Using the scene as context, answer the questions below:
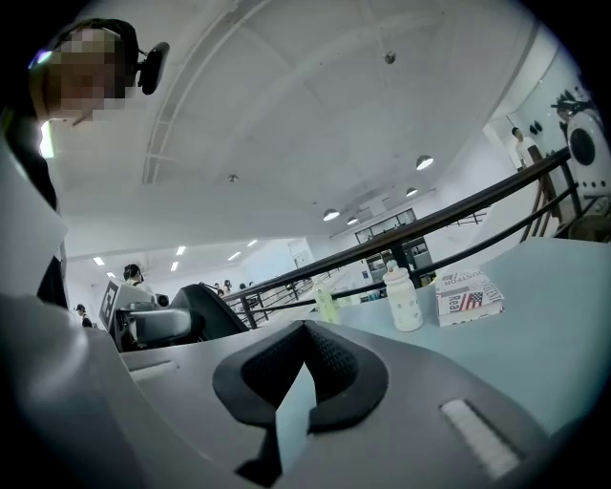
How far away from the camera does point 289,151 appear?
2794mm

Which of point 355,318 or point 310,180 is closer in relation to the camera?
point 355,318

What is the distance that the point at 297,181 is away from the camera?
3792 mm

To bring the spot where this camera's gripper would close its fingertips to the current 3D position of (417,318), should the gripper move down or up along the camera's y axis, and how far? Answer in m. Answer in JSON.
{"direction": "down", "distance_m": 0.126}

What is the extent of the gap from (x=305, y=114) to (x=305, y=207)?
3.147 meters

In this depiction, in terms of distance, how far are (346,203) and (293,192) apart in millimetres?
2733

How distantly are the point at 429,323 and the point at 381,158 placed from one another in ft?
16.361

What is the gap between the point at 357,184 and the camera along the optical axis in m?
4.847

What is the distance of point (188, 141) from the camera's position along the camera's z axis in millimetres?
1674

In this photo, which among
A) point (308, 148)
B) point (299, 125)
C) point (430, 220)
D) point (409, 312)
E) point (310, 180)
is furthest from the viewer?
point (310, 180)

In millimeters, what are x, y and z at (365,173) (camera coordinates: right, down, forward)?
(2007, -2536, 4327)

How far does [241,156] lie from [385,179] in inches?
199.01

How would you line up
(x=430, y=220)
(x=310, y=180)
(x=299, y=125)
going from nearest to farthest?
1. (x=430, y=220)
2. (x=299, y=125)
3. (x=310, y=180)

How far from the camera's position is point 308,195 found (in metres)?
4.532

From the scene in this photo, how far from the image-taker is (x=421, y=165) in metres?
2.801

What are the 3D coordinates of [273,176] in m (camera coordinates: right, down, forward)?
(-0.791, -1.792, 3.299)

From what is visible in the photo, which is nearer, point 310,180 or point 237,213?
point 237,213

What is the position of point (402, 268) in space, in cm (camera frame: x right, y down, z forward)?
(25.0, 5.2, 32.9)

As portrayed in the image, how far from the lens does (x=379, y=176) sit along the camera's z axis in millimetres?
4605

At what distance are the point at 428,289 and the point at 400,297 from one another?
27.8 cm

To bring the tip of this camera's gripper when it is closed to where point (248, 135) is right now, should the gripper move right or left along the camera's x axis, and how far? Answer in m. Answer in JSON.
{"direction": "left", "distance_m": 1.027}

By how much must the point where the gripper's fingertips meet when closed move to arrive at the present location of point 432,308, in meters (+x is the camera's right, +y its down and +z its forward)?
(0.389, 0.128, 0.223)

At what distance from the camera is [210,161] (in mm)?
2240

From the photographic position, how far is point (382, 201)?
573.6cm

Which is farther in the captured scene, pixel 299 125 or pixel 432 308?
pixel 299 125

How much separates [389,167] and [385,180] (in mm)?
835

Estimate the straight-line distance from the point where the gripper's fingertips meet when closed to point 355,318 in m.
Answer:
0.515
